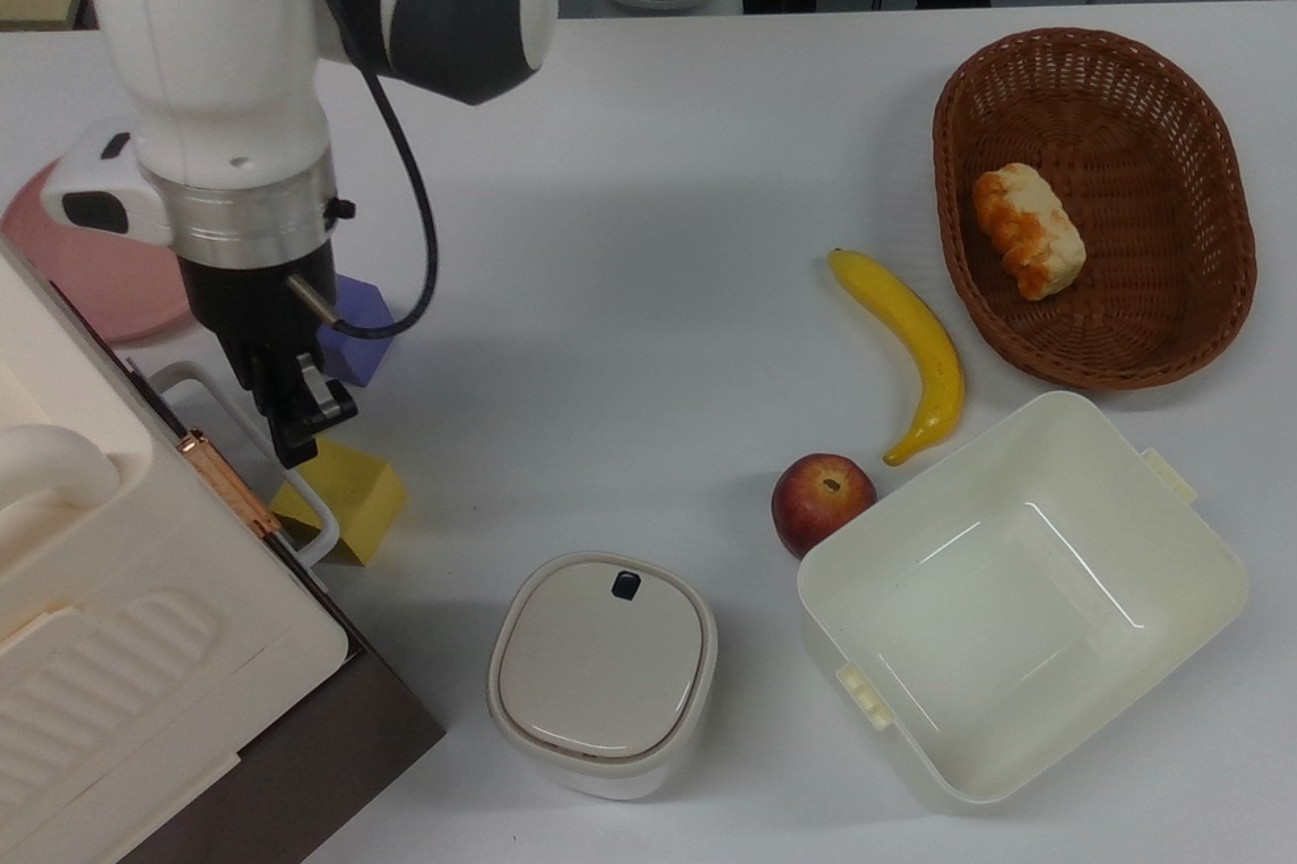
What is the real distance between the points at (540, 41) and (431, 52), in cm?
5.2
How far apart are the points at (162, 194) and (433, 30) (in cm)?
14.3
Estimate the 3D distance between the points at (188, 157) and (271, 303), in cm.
9.1
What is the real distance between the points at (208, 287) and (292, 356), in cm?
5.6
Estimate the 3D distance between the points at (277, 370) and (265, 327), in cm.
4.1
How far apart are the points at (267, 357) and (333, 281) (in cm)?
6.0
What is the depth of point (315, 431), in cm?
63.1
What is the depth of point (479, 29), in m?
0.539
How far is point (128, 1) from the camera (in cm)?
46.2
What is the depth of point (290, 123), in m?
0.524
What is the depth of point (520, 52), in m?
0.559
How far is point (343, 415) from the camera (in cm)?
63.7
